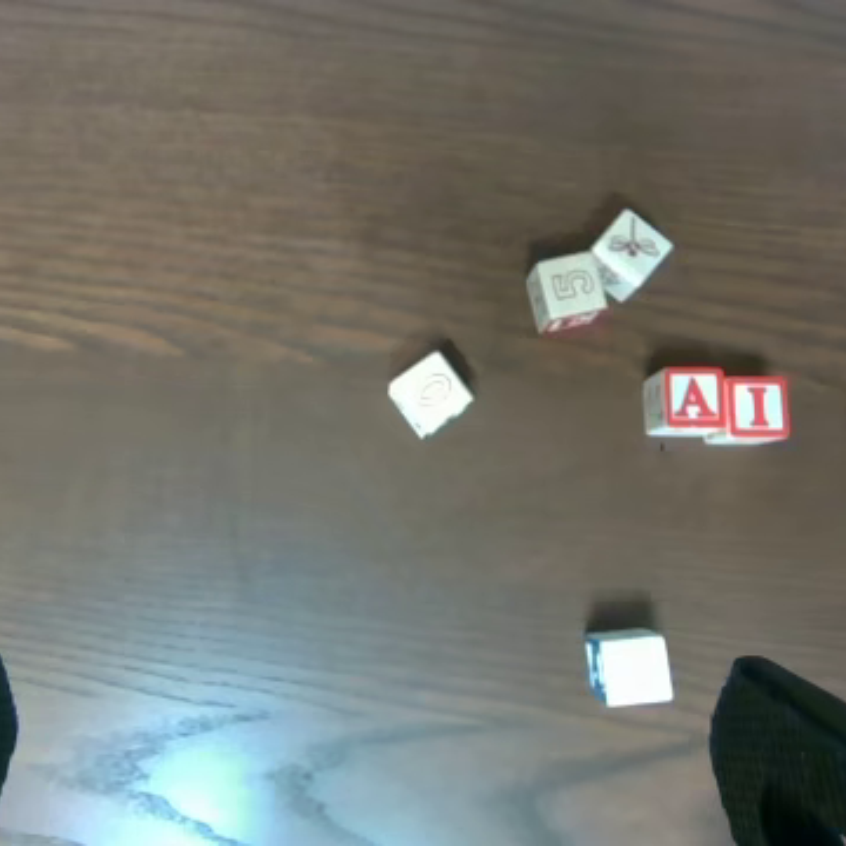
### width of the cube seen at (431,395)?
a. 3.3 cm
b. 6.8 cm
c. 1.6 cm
a. 3.3 cm

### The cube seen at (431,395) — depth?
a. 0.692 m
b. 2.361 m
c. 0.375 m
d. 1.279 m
c. 0.375 m

